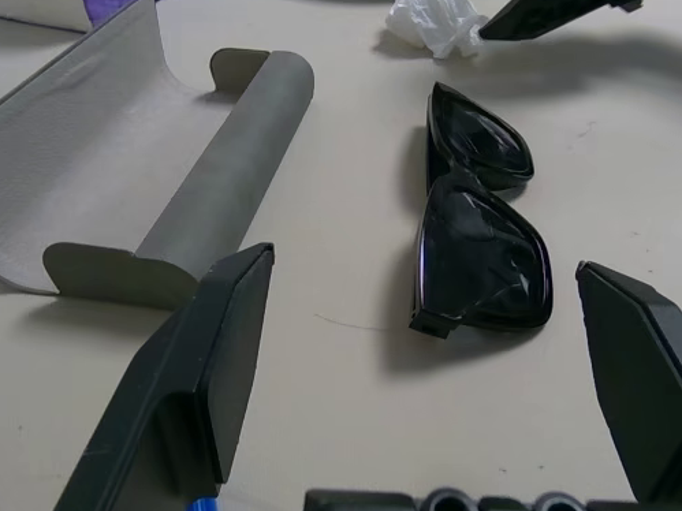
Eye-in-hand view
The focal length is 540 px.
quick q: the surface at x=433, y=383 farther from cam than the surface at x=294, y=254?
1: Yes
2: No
2

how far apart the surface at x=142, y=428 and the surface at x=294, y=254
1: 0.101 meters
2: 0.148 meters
2

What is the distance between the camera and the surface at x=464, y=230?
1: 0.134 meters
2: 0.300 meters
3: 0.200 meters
3

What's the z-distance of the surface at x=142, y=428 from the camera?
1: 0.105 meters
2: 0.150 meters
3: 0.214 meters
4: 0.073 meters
4

